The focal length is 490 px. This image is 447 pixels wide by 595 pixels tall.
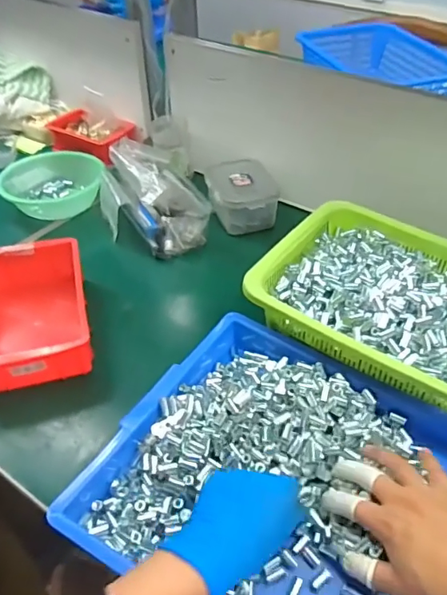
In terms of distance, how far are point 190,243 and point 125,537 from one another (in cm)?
41.4

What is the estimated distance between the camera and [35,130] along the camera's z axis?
1.00 metres

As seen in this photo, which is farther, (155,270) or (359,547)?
(155,270)

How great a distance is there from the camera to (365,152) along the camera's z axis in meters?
0.88

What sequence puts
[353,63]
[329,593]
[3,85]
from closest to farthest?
[329,593] < [3,85] < [353,63]

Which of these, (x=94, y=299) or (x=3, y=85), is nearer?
(x=94, y=299)

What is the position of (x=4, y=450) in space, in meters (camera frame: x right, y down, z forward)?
(-0.224, 0.157, 0.501)

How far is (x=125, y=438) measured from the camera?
46.3 centimetres

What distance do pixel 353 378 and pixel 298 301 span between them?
108 mm

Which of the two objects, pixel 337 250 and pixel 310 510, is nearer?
pixel 310 510

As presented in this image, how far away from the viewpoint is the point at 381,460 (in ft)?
1.47

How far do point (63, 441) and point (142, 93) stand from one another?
62.9cm

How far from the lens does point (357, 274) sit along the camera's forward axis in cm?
57.0

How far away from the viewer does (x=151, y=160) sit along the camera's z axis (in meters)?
0.79

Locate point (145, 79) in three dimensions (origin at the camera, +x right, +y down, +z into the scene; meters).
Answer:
(-0.136, -0.380, 0.860)

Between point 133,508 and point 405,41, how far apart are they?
130.3 cm

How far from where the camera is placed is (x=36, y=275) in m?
0.64

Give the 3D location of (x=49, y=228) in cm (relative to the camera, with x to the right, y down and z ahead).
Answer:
(-27.5, -10.9, 78.1)

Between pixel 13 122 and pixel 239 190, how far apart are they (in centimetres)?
53.5

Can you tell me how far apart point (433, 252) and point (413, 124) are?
0.32m

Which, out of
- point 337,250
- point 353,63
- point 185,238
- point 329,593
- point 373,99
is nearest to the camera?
point 329,593

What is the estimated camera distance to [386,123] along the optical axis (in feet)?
2.79

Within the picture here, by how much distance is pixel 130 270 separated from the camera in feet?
2.57
